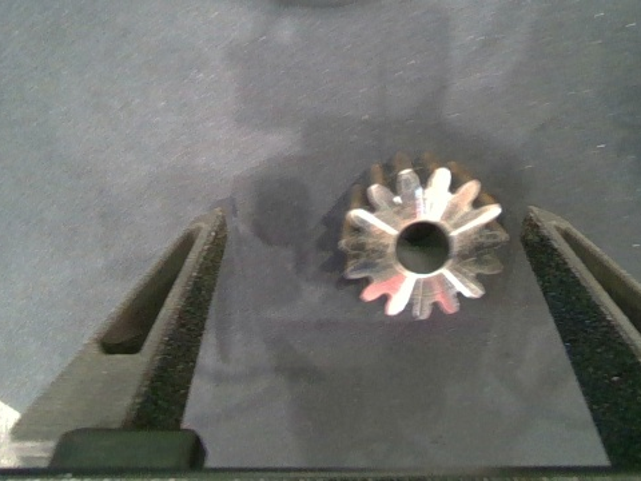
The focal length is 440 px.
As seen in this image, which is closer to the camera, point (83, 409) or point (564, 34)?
point (83, 409)

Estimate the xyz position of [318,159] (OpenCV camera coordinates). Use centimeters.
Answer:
(-0.1, -2.4, 12.9)

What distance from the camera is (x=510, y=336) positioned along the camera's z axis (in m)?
0.145

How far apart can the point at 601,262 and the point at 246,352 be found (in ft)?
0.378

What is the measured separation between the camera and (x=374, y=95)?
12.1 centimetres

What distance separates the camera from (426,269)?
110 millimetres

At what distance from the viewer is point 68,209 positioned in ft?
0.467

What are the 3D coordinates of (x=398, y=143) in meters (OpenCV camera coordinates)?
(0.023, -0.028, 0.125)

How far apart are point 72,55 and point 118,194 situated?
0.135 feet

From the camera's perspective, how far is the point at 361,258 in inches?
4.44

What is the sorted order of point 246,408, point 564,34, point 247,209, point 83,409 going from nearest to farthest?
point 83,409 → point 564,34 → point 247,209 → point 246,408

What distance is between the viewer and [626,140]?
0.390 ft

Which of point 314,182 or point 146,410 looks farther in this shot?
point 314,182

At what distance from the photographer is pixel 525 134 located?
12.1cm

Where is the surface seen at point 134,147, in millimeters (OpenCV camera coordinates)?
(-56, -28, 133)

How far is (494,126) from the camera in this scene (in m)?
0.121

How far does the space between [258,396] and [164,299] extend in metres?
0.086

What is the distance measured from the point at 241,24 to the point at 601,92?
10.0 centimetres

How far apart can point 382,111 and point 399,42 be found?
18 mm

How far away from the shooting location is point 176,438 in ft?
0.207

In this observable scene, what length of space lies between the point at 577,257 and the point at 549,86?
0.050m

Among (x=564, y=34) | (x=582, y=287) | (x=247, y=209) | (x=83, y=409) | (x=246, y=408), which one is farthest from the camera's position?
(x=246, y=408)
